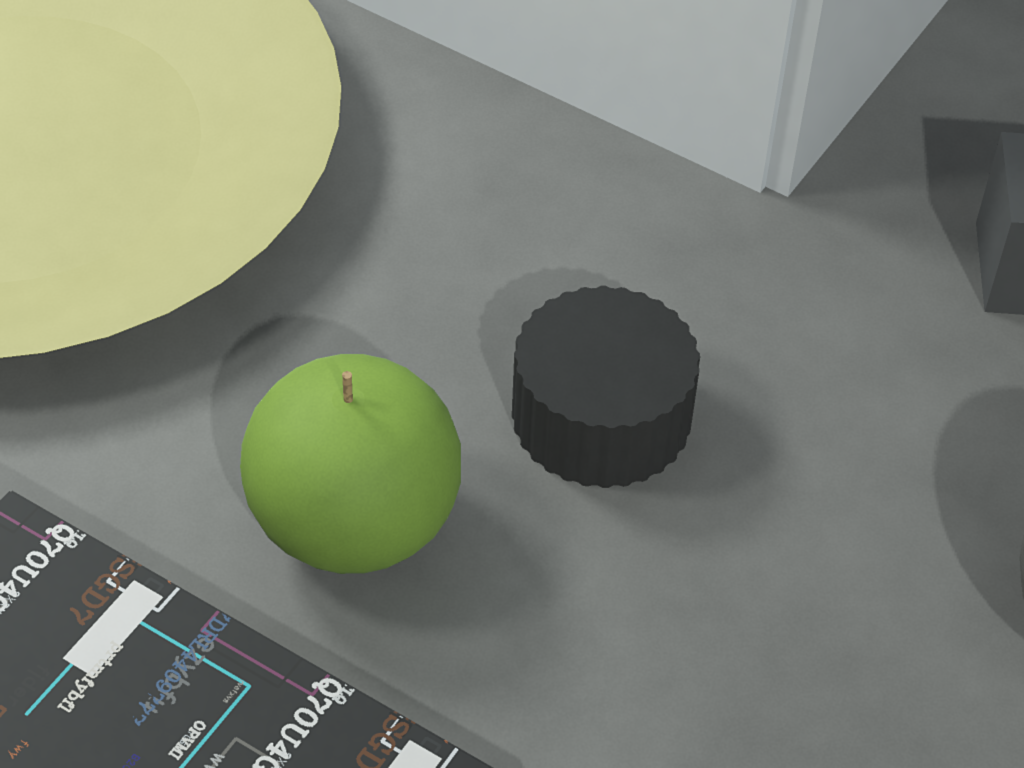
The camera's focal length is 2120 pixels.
Has the point at (x=0, y=767) got more than 92 cm of space between it and the camera?
Nope.

Has the cap located at (x=604, y=386) got more than 100 cm of space between it and the camera?
Nope.

Has the point at (x=787, y=72) got more than 40 cm of space between it and the camera?
Yep.

Has the point at (x=263, y=671) got more than 28 cm of space between it and the camera?
Yep.

Has the point at (x=17, y=99) got more than 200 cm of space between it and the camera?
Nope.

